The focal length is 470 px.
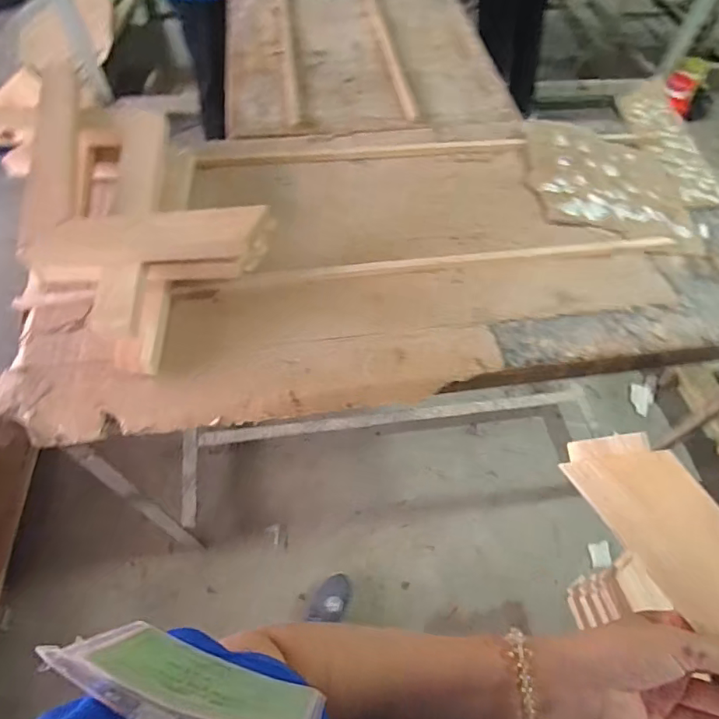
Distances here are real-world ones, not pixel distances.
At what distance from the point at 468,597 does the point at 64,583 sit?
100.8cm

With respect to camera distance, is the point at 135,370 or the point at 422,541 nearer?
the point at 135,370

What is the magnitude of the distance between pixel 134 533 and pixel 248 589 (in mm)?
532

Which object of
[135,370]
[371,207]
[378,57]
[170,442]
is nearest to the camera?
[135,370]

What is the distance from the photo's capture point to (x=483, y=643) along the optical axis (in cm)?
30.2

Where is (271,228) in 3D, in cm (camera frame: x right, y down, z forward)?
(-11.9, -17.4, 65.0)

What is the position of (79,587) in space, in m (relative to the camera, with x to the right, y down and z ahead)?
(-0.688, 0.563, 1.126)

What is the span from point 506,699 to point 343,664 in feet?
0.340

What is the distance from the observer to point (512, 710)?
0.283m

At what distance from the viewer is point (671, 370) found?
4.805ft

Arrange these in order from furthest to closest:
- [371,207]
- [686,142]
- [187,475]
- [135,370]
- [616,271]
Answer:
[187,475], [686,142], [371,207], [616,271], [135,370]

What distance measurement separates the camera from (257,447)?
4.429 ft

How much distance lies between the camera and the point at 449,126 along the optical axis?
973mm

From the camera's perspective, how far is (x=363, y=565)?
4.030 ft

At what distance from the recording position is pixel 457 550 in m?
1.225

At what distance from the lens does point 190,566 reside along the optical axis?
1190mm

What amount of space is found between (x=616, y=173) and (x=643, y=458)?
2.513 feet

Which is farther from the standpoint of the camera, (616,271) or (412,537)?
(412,537)

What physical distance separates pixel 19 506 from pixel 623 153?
159.7 centimetres

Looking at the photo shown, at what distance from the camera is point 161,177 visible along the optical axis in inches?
30.41

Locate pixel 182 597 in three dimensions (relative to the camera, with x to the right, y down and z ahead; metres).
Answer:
(-0.443, 0.598, 1.146)

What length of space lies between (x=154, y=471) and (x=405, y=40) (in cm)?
134.0
